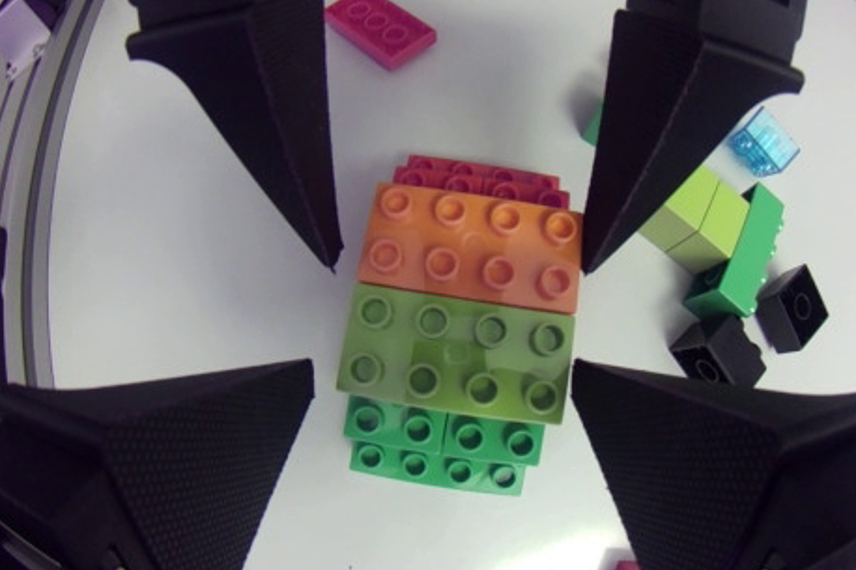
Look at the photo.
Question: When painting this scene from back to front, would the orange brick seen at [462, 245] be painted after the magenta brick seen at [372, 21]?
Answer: yes

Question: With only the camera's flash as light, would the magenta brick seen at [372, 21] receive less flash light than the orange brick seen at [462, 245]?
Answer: yes

